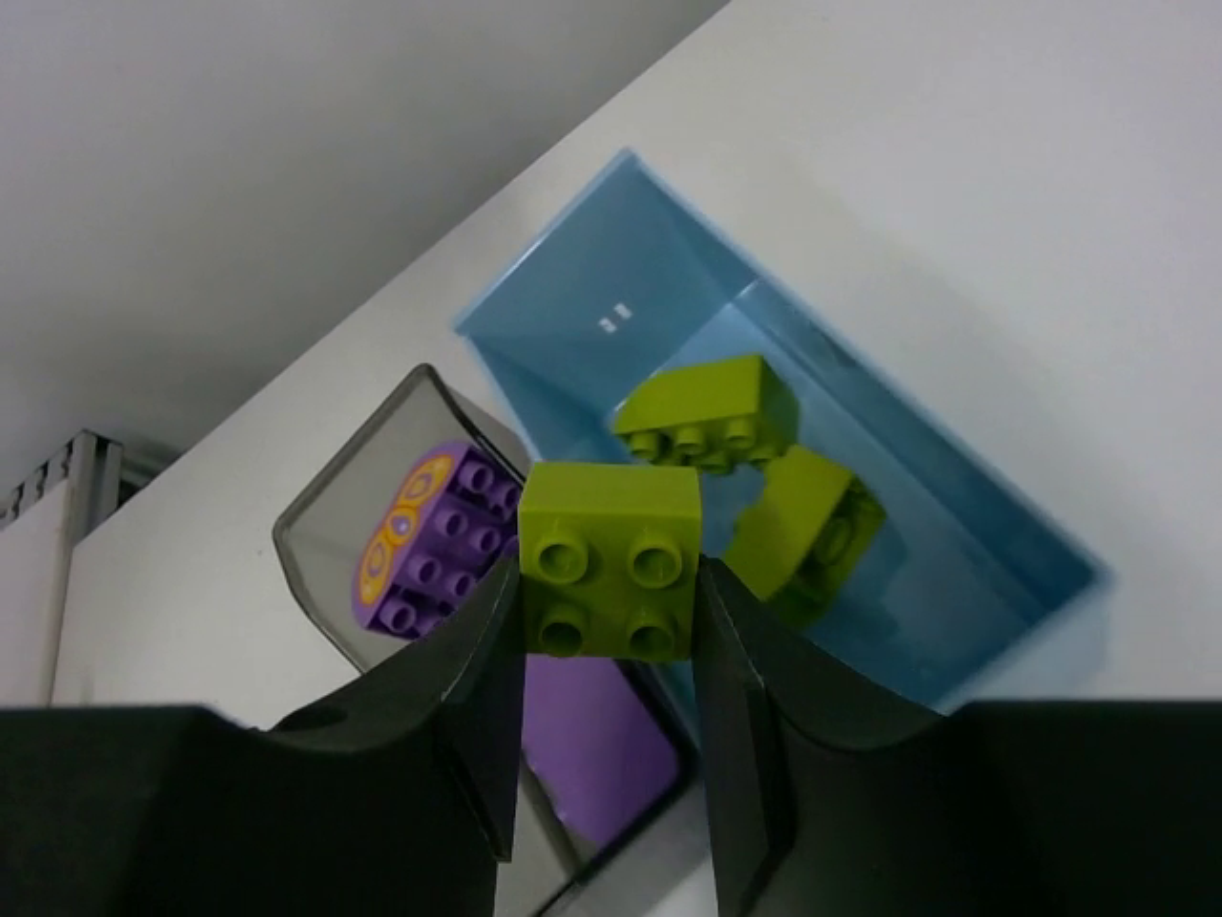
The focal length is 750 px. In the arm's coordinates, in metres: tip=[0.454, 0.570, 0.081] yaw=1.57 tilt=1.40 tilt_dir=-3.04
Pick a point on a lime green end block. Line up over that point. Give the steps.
Lime green end block: pixel (799, 543)
Going straight down, the gripper lands at: (610, 577)
Error right in the image ≈ 0.025 m
Error up in the image ≈ 0.020 m
Image right, in the arm's axes = (cos(yaw), sin(yaw)) = (cos(1.57), sin(1.57)) = (0.001, 1.000)
Image up, in the arm's axes = (-sin(yaw), cos(yaw)) = (-1.000, 0.001)
Move = error right · image right + error up · image up = 0.025 · (0.001, 1.000) + 0.020 · (-1.000, 0.001) = (-0.020, 0.025) m
New position = tip + move = (0.454, 0.570) + (-0.020, 0.025) = (0.434, 0.595) m
Length of the move = √((-0.020)² + 0.025²) = 0.032 m
Lined up to begin with (within 0.02 m)? 0.032 ≥ 0.02, so no
